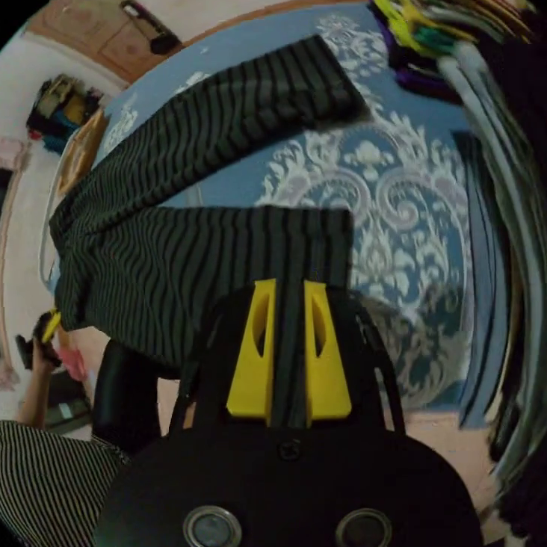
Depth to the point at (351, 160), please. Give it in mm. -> about 255 mm
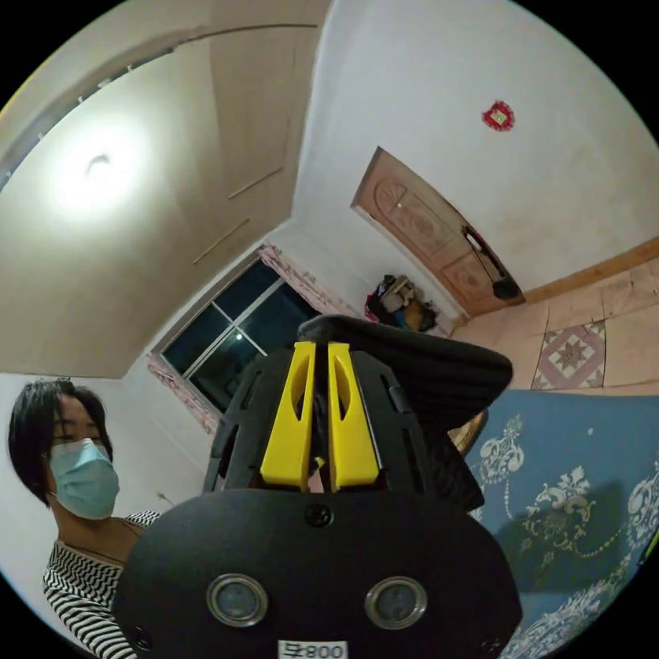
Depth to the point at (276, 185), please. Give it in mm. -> about 3096 mm
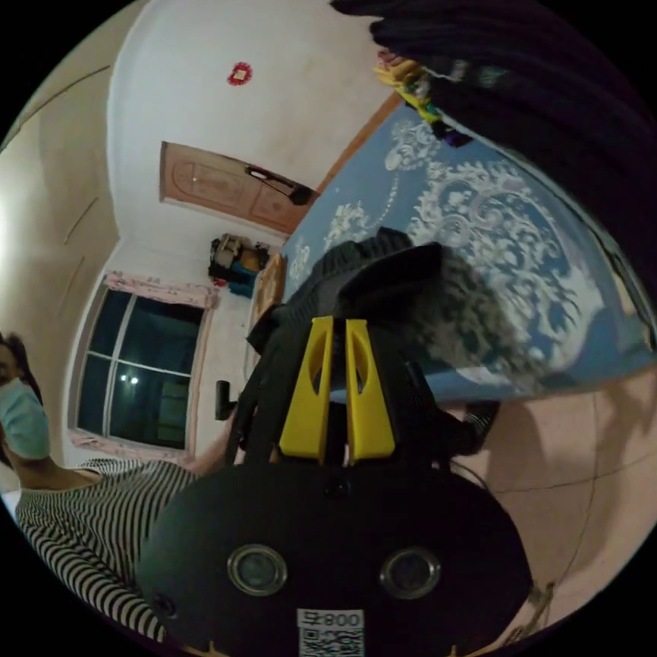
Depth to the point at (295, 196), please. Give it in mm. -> about 2504 mm
